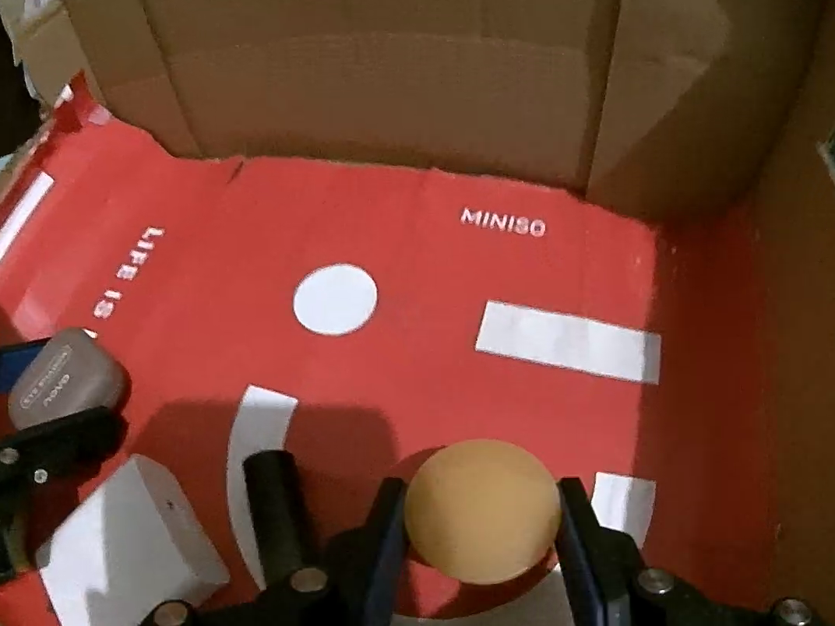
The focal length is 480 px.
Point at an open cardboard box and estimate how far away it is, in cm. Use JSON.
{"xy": [775, 314], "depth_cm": 13.2}
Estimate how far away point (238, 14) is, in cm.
14.1
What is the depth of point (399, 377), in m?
0.157
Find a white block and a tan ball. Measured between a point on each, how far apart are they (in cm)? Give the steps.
White block: pixel (128, 555), depth ≈ 9.8 cm
Tan ball: pixel (483, 512), depth ≈ 10.7 cm
Gap across the image ≈ 9.9 cm
Depth gap = 10.7 - 9.8 = 0.9 cm
Total distance = √(gap across the image² + depth gap²) = √(9.9² + 0.9²) = 9.9 cm
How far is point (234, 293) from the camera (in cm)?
17.2
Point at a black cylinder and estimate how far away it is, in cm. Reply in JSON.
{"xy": [273, 516], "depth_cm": 11.7}
